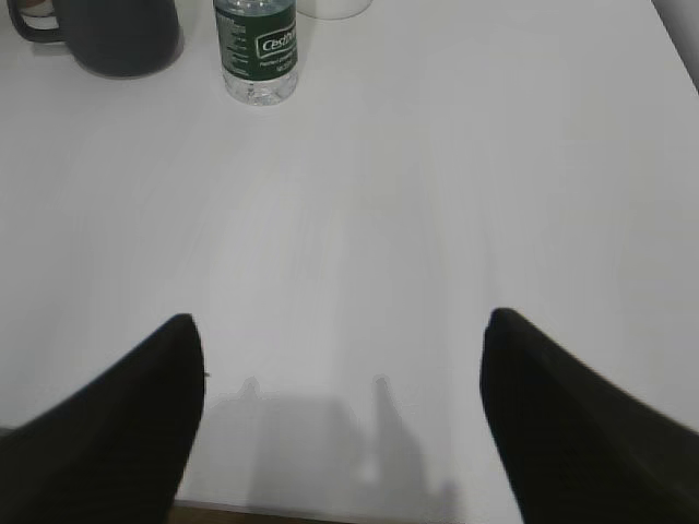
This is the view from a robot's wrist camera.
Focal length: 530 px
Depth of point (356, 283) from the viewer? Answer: The depth is 33.1 centimeters.
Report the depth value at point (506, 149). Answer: It's roughly 40.4 centimeters from the lens.
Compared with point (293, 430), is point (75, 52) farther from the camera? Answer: Yes.
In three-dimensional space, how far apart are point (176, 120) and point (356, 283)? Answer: Looks like 19.2 centimeters.
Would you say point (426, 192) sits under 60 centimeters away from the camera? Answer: Yes.
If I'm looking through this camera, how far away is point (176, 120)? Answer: 40.4 centimeters from the camera.
